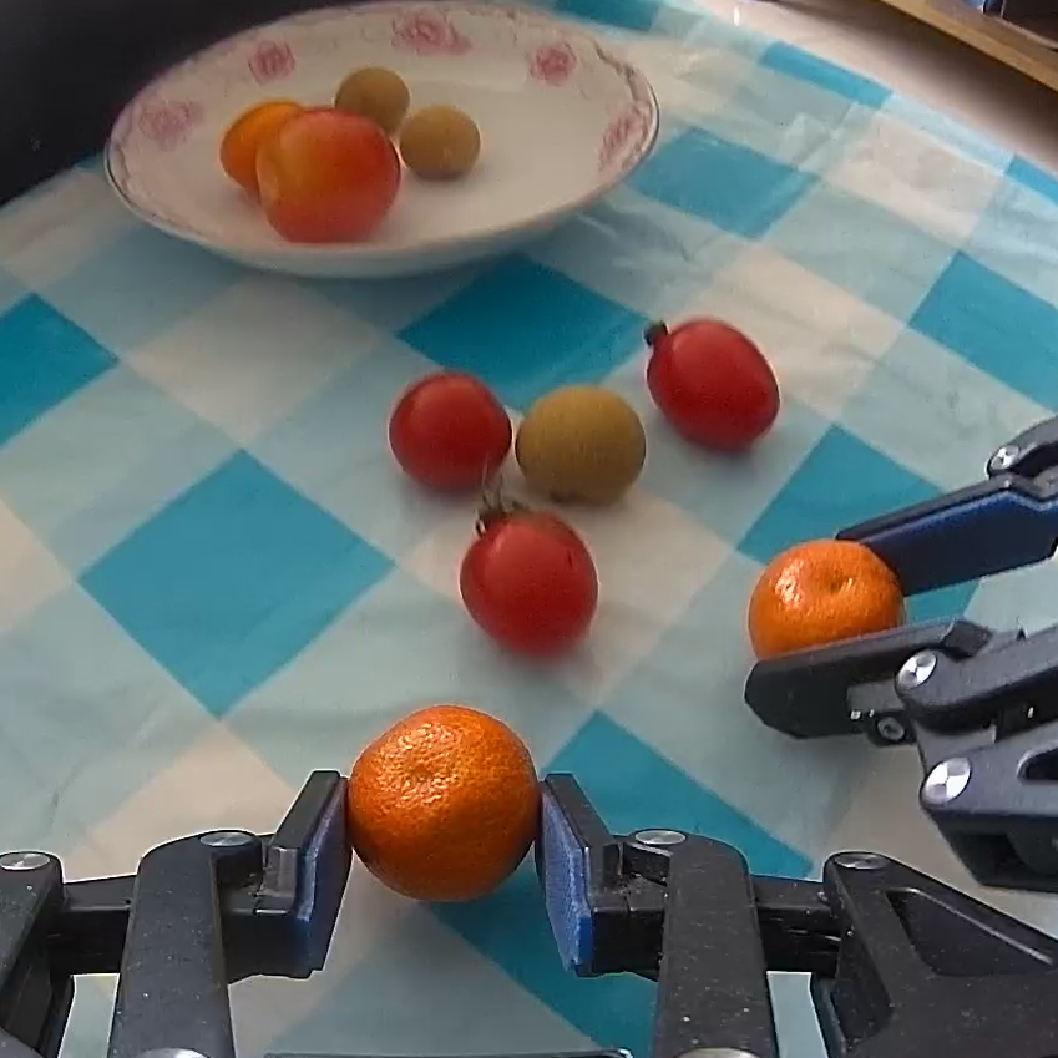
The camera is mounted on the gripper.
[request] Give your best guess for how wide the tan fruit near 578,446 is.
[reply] About 2.9 cm.
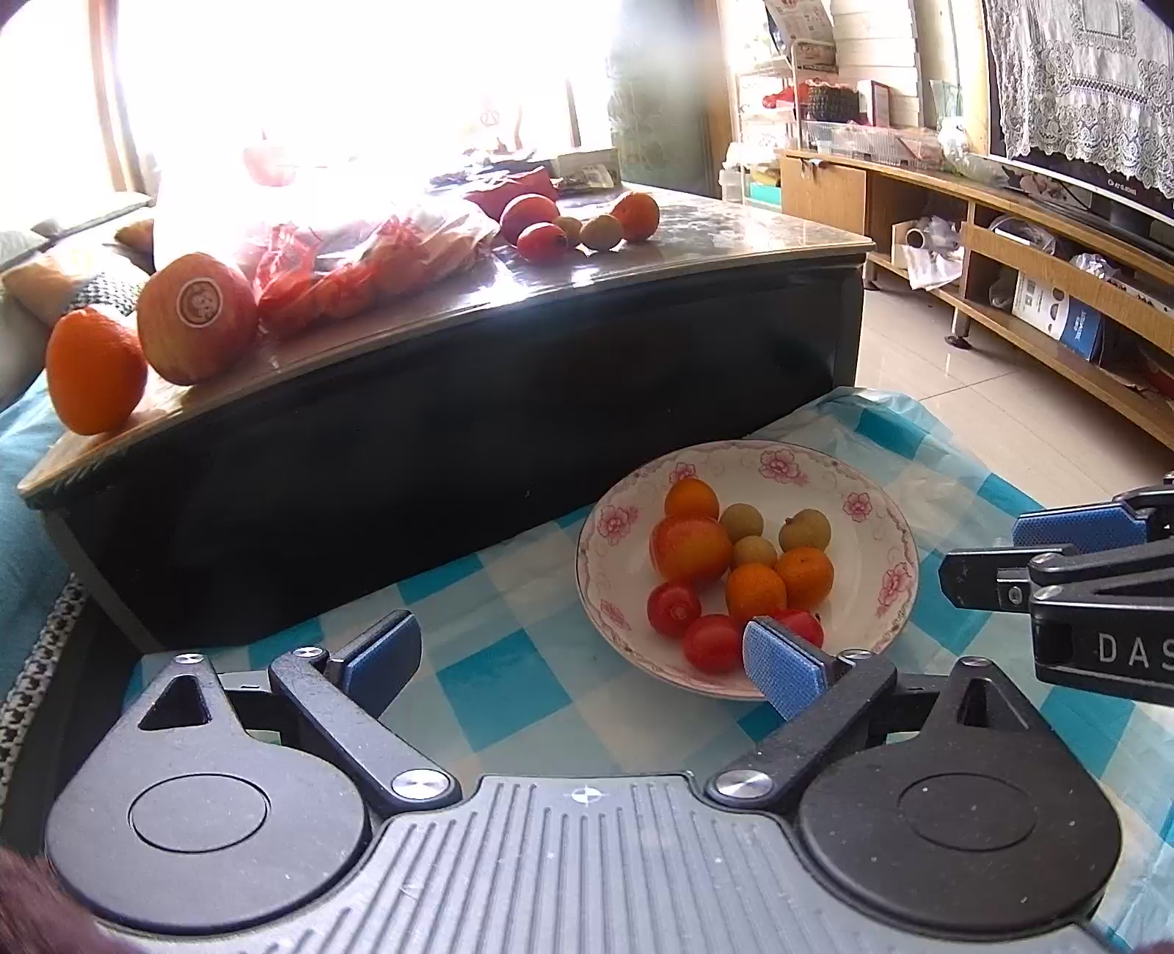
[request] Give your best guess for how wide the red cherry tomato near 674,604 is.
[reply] About 2.3 cm.
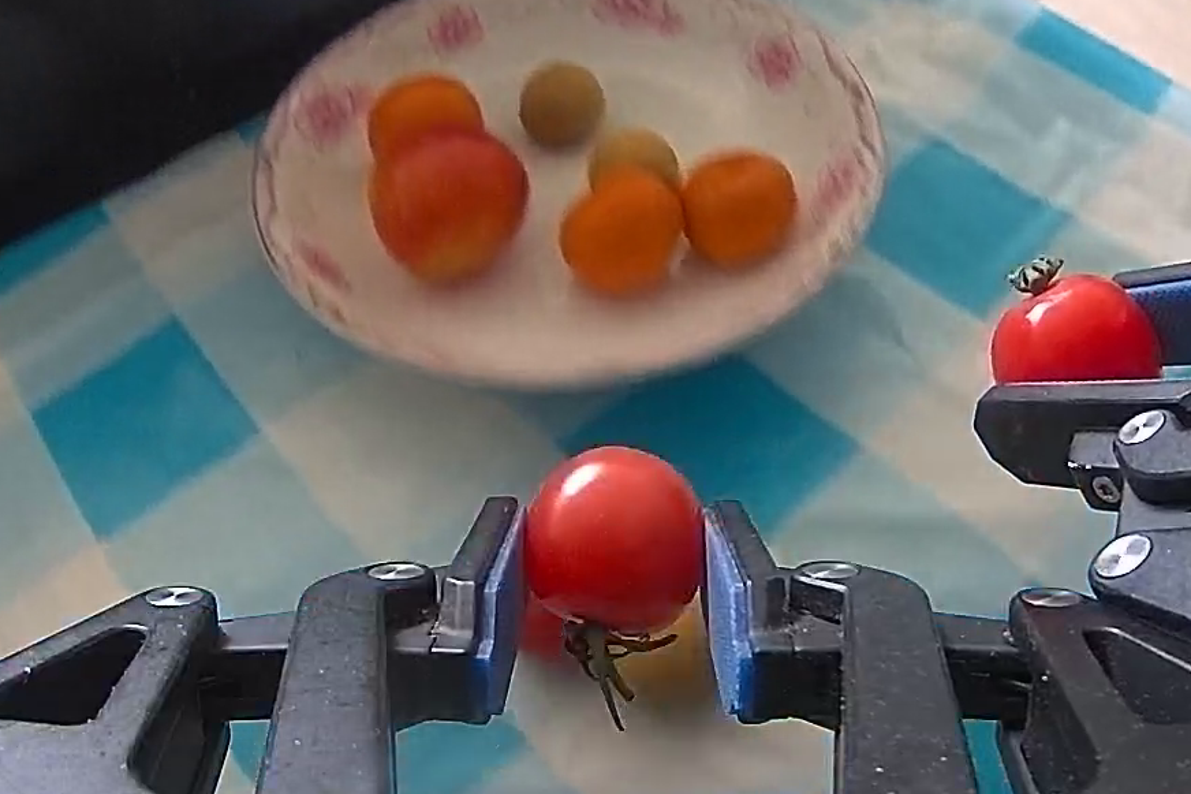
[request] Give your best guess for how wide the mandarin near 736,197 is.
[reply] About 3.0 cm.
